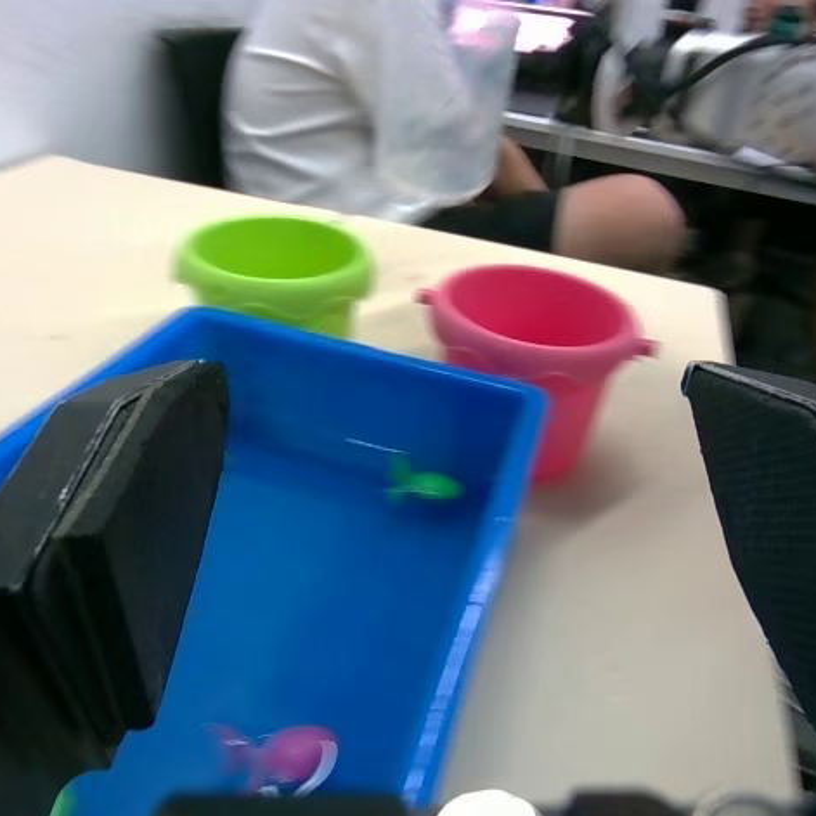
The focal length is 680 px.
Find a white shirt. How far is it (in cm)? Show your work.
Position in the image: (312, 64)
Edges: (224, 110), (477, 110)
Span in pixels = 477 − 224 = 253 px
Real span ≈ 34.3 cm
Distance = focal length × real span ÷ span in pixels = 680 × 34.3 ÷ 253 = 92.2 cm
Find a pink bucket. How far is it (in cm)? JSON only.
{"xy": [543, 328], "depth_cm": 40.4}
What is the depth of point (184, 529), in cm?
7.7
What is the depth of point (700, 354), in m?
0.465
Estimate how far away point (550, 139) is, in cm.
115.3
